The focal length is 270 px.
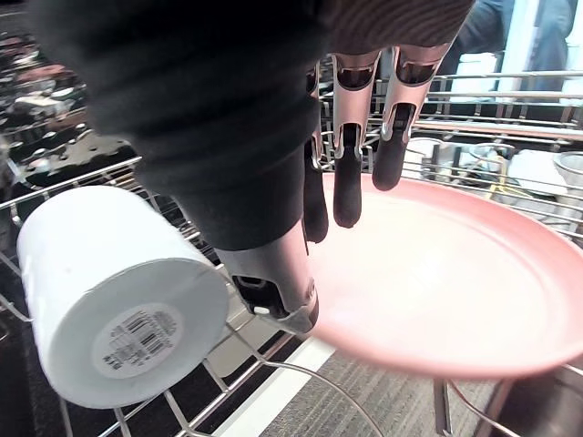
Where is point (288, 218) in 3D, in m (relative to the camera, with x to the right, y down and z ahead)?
(0.001, -0.003, 0.062)

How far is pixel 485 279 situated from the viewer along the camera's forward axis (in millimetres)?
179

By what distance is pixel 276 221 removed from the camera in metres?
0.06

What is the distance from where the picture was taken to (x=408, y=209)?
224 mm

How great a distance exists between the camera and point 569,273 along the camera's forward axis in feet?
0.49

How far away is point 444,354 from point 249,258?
0.10 m

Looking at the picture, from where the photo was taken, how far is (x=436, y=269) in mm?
183

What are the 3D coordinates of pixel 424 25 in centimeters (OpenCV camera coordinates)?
(3.2, -4.7, 6.2)

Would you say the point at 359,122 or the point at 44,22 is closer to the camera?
the point at 44,22

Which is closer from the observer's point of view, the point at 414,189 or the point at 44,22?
the point at 44,22

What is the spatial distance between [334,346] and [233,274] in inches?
2.59

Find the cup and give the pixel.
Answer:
(109,292)

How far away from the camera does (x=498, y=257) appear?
0.634ft

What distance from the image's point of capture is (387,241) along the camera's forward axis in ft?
0.64

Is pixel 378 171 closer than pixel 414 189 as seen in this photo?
Yes

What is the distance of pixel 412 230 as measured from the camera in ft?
0.67

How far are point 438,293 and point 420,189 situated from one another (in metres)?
0.11
